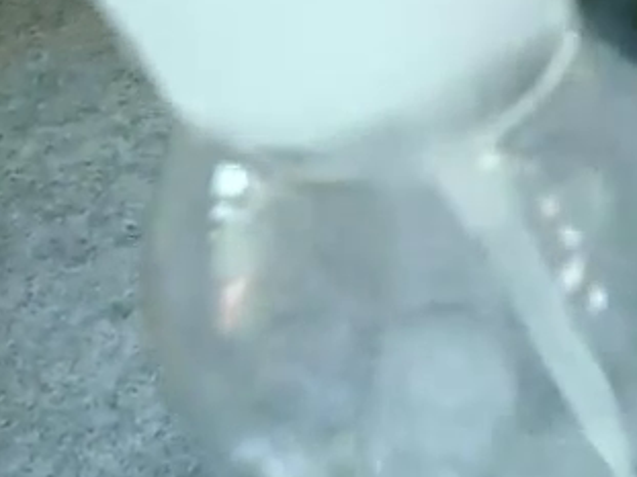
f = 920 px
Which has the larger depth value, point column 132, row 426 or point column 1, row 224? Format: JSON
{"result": "point column 1, row 224"}
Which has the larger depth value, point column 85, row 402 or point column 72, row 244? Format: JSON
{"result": "point column 72, row 244"}
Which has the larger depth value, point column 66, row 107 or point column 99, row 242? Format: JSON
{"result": "point column 66, row 107"}
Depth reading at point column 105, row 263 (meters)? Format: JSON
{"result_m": 0.266}
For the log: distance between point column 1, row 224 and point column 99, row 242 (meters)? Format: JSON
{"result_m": 0.033}
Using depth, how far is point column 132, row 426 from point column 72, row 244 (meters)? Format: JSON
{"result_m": 0.069}
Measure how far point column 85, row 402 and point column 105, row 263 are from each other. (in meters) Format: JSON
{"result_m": 0.047}
